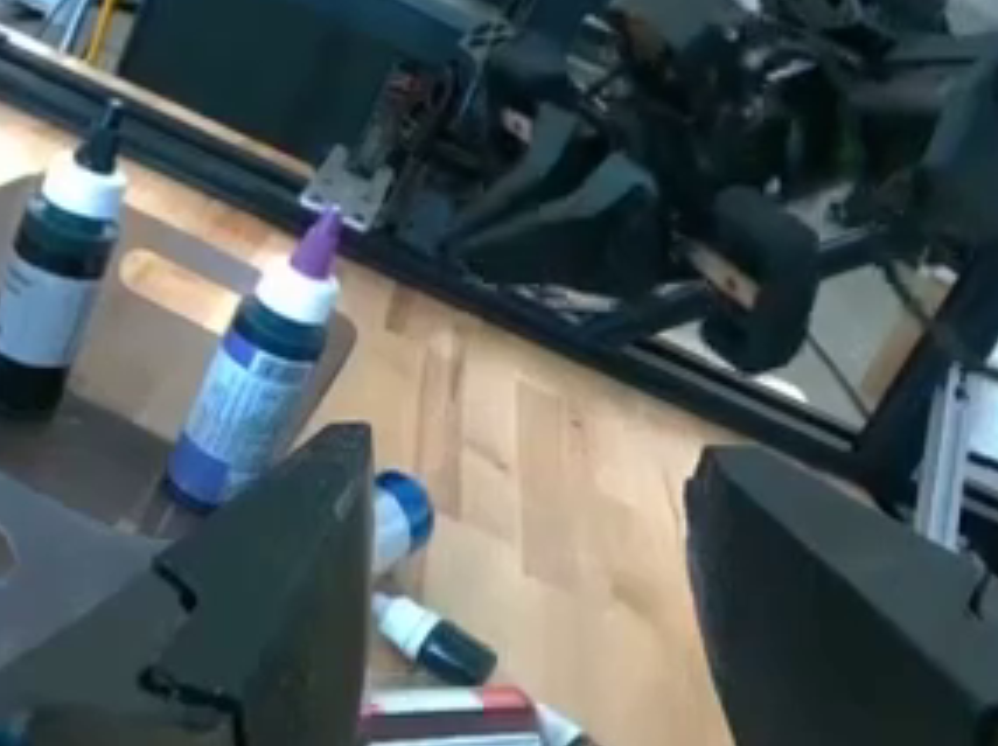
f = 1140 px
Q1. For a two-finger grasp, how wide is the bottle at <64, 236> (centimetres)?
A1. 3.3

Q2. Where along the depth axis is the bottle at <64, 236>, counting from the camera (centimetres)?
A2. 42.2

